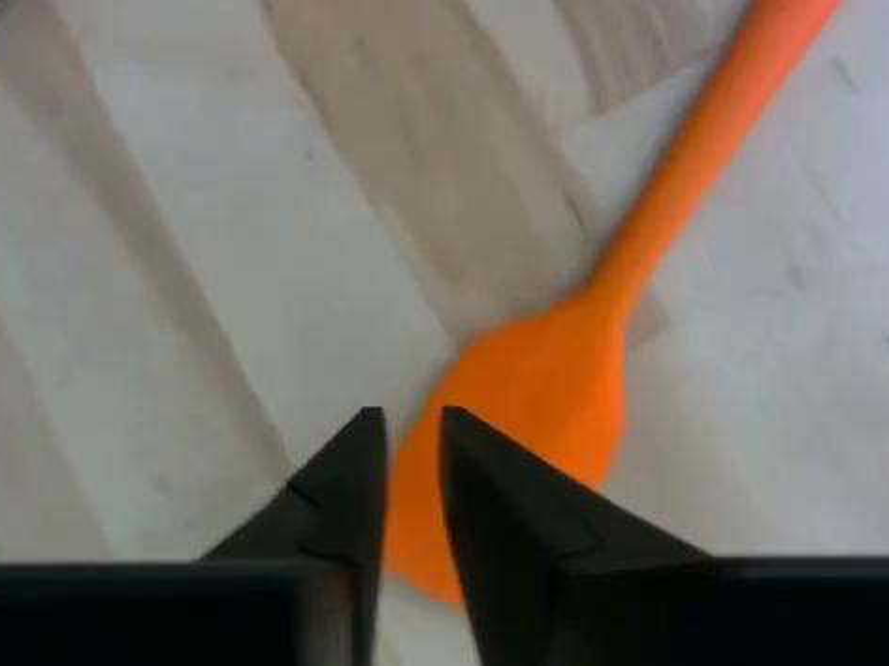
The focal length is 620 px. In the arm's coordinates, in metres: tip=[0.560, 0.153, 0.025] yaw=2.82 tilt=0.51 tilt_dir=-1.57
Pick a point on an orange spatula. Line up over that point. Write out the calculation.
Orange spatula: pixel (558, 394)
Spot straight below the gripper: (434, 434)
Gap right in the image ≈ 0.026 m
Gap up in the image ≈ 0.009 m
Image right, in the arm's axes = (cos(yaw), sin(yaw)) = (cos(2.82), sin(2.82)) = (-0.949, 0.316)
Image up, in the arm's axes = (-sin(yaw), cos(yaw)) = (-0.316, -0.949)
Move = gap right · image right + gap up · image up = 0.026 · (-0.949, 0.316) + 0.009 · (-0.316, -0.949) = (-0.028, 0.000) m
Target = tip + move = (0.560, 0.153) + (-0.028, 0.000) = (0.532, 0.153) m
Distance to move = √((-0.028)² + 0.000²) = 0.028 m
Lined up before moving (within 0.02 m)? 0.028 ≥ 0.02, so no
